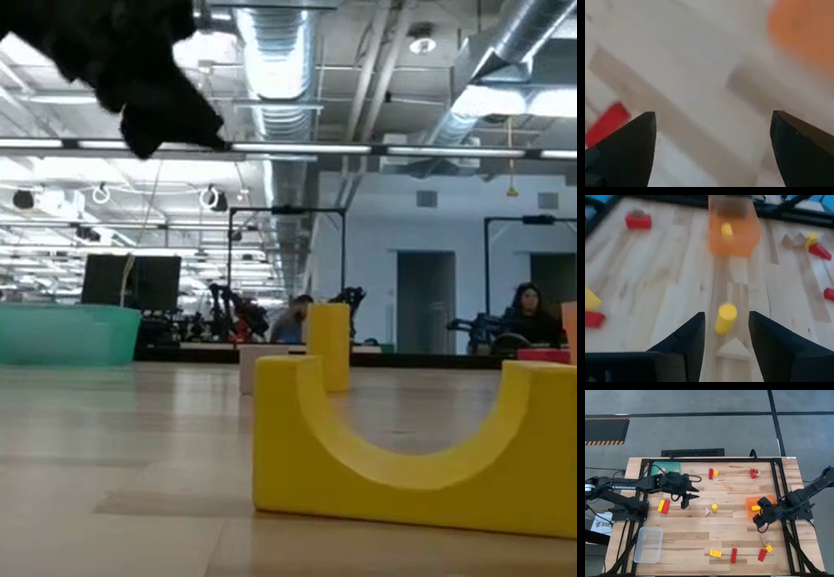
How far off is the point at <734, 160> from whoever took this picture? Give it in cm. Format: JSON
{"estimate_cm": 28.1}
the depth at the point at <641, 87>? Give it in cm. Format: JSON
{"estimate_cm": 30.1}
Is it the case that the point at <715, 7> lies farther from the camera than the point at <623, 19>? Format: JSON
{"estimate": false}
